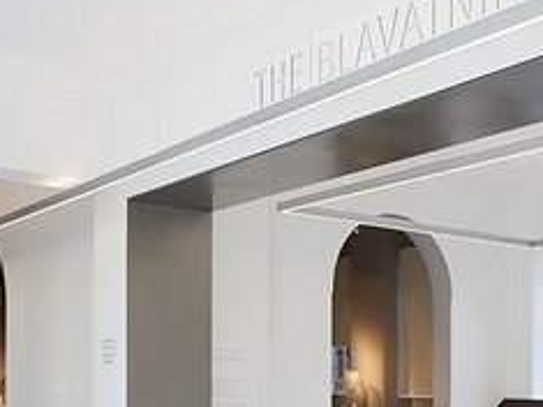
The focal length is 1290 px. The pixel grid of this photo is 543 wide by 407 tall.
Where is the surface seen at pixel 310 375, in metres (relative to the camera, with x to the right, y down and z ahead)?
(0.36, 1.53, 11.51)

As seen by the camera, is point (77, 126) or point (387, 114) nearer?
point (387, 114)

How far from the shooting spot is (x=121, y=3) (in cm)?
824

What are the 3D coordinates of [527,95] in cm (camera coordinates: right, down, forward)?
(122, -51, 602)

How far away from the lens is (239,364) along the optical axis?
11.0m

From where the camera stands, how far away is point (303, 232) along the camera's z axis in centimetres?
1168

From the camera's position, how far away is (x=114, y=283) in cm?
1034

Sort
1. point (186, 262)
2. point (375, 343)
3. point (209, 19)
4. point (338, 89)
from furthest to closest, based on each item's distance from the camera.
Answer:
1. point (375, 343)
2. point (186, 262)
3. point (209, 19)
4. point (338, 89)

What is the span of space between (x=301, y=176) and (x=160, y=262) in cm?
192

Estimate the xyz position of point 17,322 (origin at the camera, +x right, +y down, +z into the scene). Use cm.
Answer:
(-267, 126, 1400)

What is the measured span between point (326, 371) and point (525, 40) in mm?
6617

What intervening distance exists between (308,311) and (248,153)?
3.71m

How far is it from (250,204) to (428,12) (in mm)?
5334

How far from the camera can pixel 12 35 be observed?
9.06m

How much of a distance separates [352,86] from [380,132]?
3.29ft

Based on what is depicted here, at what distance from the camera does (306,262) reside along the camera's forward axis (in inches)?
459

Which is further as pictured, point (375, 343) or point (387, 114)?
point (375, 343)

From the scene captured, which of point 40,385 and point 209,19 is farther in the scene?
point 40,385

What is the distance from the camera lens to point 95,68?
9.97m

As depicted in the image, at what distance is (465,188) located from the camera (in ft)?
42.4

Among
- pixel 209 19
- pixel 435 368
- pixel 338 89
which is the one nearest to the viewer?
pixel 338 89

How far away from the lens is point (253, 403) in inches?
433

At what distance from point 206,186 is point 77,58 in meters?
1.42
